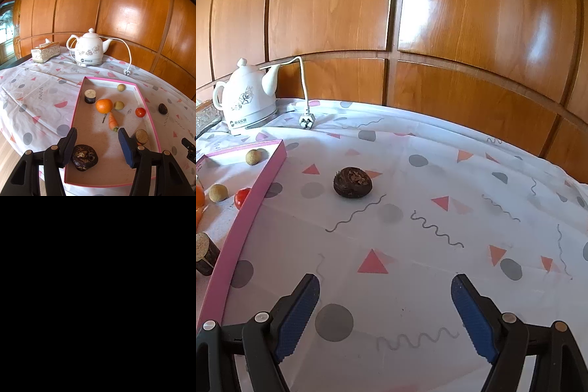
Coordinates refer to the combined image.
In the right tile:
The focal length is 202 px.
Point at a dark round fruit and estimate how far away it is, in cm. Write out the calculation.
Pixel: (352, 187)
Edges: (333, 182), (371, 182)
Apparent size = 371 - 333 = 38 px
Physical size: about 4.5 cm
Distance = focal length * physical size / apparent size = 202 * 4.5 / 38 = 23.9 cm
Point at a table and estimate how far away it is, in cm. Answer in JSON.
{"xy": [422, 221], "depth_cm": 22.5}
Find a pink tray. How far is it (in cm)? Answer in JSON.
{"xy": [258, 201], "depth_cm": 20.3}
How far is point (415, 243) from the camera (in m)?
0.202
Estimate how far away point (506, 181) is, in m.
0.279
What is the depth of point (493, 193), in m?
0.272
